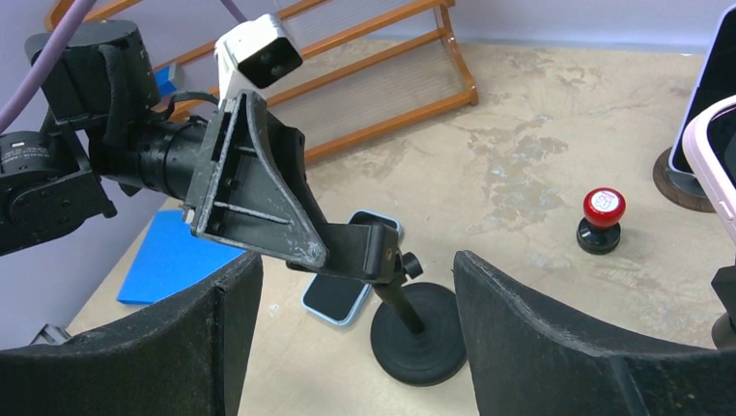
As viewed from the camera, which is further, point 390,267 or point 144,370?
point 390,267

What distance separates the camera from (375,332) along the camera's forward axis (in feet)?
1.524

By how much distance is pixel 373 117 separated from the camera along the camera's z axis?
2.207 ft

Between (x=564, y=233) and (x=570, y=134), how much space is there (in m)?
0.145

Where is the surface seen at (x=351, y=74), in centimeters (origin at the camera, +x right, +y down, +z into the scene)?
(-3.0, -23.6, 74.9)

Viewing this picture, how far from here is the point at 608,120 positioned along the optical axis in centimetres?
52.9

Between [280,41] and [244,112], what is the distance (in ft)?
0.207

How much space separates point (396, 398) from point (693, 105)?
15.74 inches

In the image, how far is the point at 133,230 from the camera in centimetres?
74.3

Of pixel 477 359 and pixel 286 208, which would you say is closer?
pixel 477 359

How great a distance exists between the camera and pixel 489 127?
58.7cm

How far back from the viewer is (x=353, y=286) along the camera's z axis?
1.664 ft

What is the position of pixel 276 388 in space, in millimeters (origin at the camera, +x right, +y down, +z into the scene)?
(-107, 211, 482)

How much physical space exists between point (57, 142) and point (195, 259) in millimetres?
368

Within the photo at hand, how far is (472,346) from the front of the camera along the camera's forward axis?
125 millimetres

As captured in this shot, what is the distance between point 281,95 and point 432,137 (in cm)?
30.6

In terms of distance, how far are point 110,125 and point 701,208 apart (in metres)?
0.539

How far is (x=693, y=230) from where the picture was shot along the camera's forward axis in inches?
16.76

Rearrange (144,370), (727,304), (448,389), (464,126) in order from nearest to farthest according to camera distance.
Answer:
(144,370), (727,304), (448,389), (464,126)

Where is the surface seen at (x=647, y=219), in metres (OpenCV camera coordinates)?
(0.298, 0.012, 0.446)

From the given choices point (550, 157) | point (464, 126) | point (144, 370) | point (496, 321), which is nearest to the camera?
point (144, 370)

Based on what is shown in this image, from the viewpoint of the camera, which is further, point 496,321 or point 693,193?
point 693,193

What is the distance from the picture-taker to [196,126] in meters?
0.304
